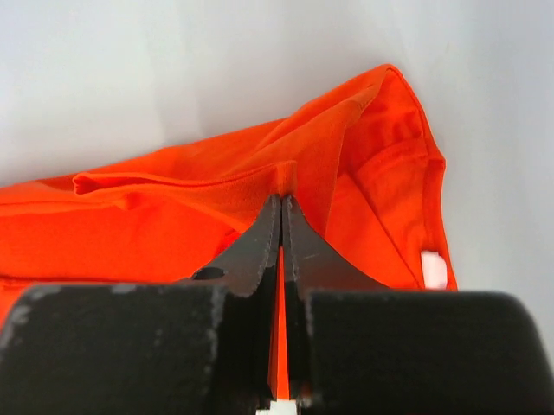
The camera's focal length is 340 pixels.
the white label seen at column 433, row 268 z distance from camera (centimeters): 25.9
3D dist the white label seen at column 433, row 268 to pixel column 366, row 73 (centimeters): 16.0
deeper of pixel column 476, row 191 and pixel column 257, row 137: pixel column 257, row 137
pixel column 415, row 68 z-depth (centimeters): 27.9
